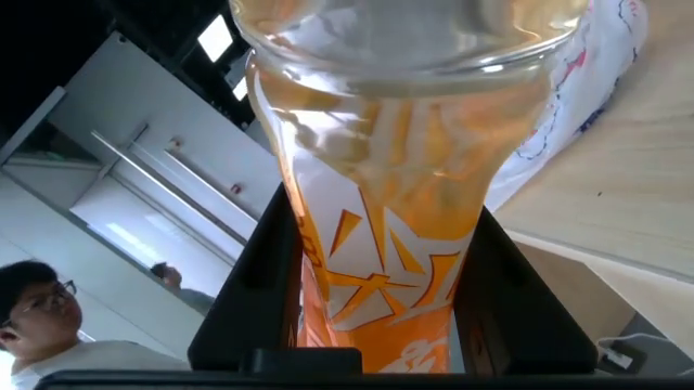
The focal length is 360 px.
Prompt: Is the spot at pixel (640, 217) or the spot at pixel (654, 50) the nearer one?
Response: The spot at pixel (640, 217)

Prompt: does the spot at pixel (582, 236) exceed 10 cm in distance from the camera
Answer yes or no.
Response: Yes

Prompt: Less than 9 cm from the camera: is that where the spot at pixel (665, 248) is? Answer yes or no.
Response: No

Prompt: how far is it the spot at pixel (586, 140) to the spot at pixel (654, 50)
Response: About 11.9 cm

Prompt: Guess how far the spot at pixel (586, 140) is from the lens.
Response: About 36.4 cm

Prompt: I'd like to know which is nearer the camera: the spot at pixel (591, 52) or the spot at pixel (600, 297).
Response: The spot at pixel (591, 52)

Prompt: Estimate, in the real 3D scene, the distance from the spot at pixel (582, 236) to the spot at pixel (640, 217).
Response: About 4.3 cm

